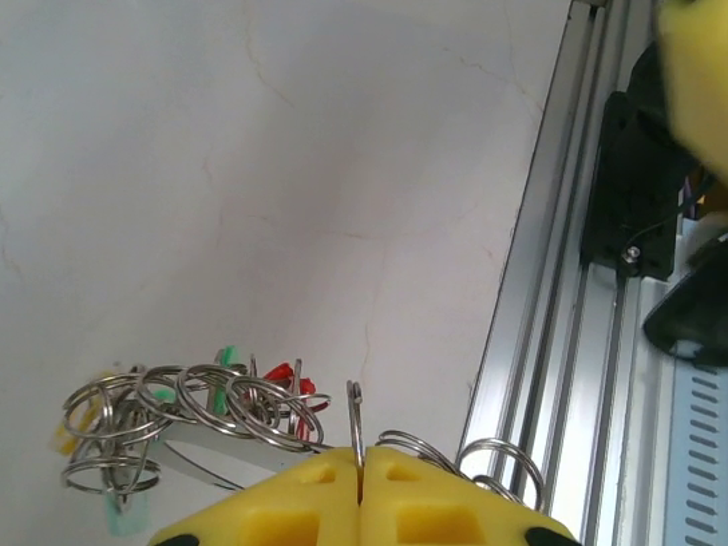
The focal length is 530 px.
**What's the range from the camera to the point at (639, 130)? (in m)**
0.41m

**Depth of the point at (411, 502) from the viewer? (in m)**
0.07m

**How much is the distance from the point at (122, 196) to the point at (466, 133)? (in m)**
0.30m

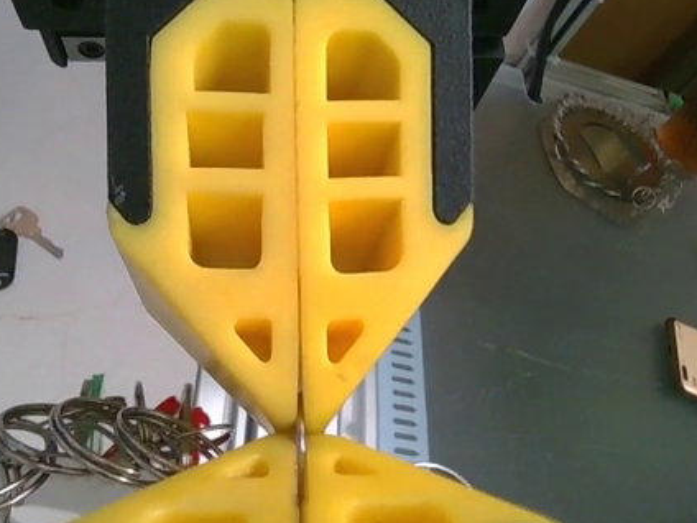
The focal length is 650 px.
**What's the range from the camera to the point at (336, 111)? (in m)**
0.09m

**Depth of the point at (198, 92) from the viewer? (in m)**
0.09m

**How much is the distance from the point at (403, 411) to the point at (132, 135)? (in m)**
0.43m

